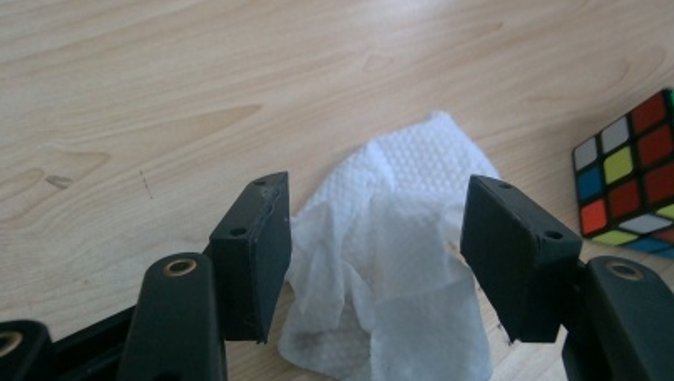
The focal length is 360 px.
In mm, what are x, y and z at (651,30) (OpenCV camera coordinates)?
(238, -121, 267)

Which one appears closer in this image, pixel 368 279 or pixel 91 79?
pixel 368 279

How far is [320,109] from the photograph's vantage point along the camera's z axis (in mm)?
191

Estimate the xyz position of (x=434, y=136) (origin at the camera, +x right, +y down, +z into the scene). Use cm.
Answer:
(4.8, -2.7, 17.8)

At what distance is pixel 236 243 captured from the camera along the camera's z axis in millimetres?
73

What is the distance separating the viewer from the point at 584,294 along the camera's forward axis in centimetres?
6.7

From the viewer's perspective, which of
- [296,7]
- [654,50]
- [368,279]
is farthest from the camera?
[654,50]

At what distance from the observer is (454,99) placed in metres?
0.209

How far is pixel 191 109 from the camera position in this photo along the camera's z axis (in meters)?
0.179

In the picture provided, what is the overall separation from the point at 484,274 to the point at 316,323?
0.251ft

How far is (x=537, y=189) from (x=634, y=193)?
0.042 m

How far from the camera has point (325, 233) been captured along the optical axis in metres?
0.155

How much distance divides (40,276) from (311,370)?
110 mm

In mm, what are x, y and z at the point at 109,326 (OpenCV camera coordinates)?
(-42, 25, 67)

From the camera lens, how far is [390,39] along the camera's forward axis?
219 mm

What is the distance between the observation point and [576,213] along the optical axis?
0.191 m

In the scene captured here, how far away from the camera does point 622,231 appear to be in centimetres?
17.0

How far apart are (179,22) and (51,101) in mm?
75

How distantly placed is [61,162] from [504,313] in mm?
180

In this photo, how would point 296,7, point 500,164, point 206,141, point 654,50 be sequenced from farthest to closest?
point 654,50, point 296,7, point 500,164, point 206,141

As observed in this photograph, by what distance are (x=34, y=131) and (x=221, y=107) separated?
0.080 meters

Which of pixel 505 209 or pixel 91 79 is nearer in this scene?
pixel 505 209
